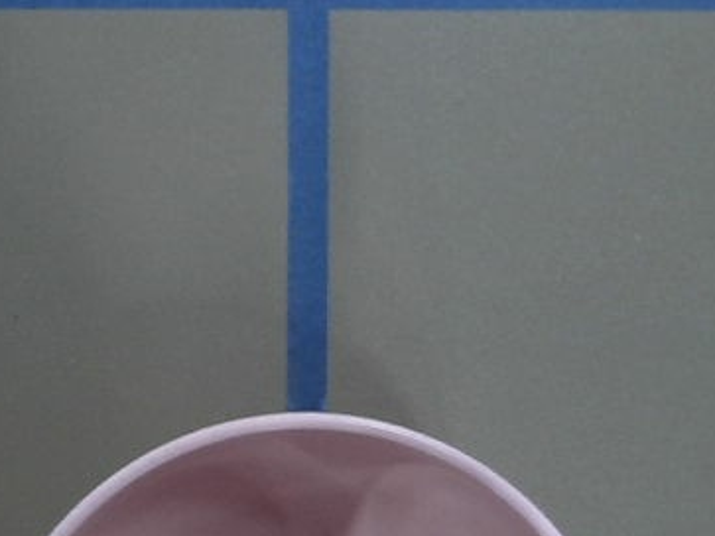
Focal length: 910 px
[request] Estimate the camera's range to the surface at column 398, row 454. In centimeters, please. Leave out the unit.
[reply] 17.8
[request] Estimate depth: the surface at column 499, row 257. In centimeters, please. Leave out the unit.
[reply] 22.8
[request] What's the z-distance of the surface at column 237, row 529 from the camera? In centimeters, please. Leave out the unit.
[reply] 20.5
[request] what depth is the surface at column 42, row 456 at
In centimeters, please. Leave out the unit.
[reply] 21.3
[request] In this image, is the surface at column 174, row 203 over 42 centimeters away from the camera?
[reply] No
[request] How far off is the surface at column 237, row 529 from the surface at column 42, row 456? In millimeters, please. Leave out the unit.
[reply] 52
